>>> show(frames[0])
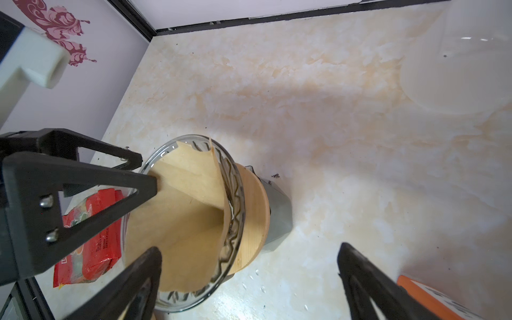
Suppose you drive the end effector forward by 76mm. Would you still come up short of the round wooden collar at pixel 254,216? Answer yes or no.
no
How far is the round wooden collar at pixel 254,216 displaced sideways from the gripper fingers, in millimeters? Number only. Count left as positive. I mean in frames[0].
-7
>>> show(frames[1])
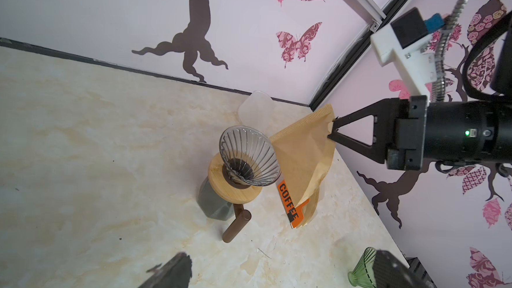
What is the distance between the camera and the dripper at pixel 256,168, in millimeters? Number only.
354
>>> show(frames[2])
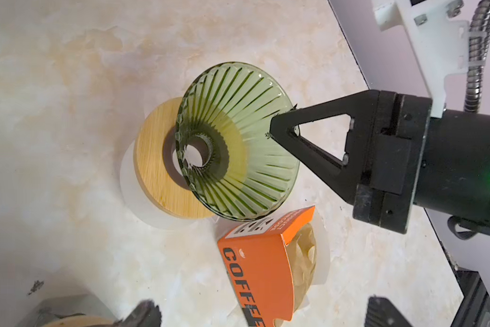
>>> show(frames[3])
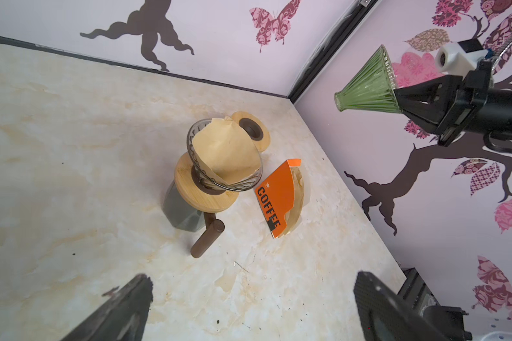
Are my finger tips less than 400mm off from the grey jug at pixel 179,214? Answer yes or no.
yes
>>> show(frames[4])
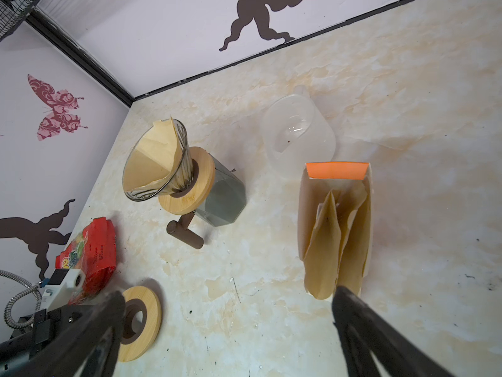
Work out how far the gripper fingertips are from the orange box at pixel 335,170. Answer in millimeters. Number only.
152
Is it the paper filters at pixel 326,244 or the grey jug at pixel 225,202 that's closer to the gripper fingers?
paper filters
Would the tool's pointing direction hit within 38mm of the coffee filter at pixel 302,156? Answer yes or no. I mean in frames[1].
no
